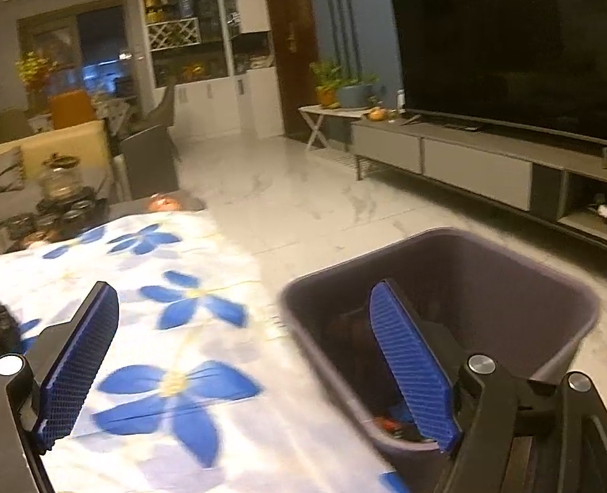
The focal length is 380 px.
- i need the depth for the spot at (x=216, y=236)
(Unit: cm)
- 44.7 centimetres.
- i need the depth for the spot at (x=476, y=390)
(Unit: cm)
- 7.3 centimetres.
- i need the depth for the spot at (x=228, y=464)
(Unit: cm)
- 18.1 centimetres.
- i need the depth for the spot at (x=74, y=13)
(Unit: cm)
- 352.9 centimetres.
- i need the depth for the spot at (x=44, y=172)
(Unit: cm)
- 87.4 centimetres.
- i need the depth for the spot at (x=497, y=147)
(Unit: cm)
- 140.5 centimetres.
